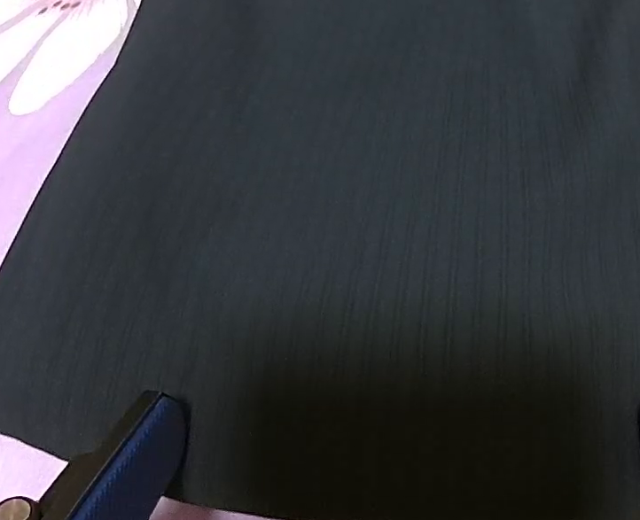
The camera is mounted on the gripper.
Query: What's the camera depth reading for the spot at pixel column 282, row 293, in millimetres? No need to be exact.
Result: Roughly 137 millimetres.
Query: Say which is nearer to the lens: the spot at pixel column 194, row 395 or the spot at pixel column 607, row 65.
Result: The spot at pixel column 194, row 395.
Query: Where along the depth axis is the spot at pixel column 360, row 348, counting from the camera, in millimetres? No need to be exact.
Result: Roughly 128 millimetres.
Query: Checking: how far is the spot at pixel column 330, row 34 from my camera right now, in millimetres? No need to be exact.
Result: Roughly 180 millimetres.
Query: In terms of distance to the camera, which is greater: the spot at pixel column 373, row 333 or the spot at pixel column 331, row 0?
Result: The spot at pixel column 331, row 0.
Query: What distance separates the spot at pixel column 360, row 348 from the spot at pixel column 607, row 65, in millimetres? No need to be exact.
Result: Roughly 125 millimetres.
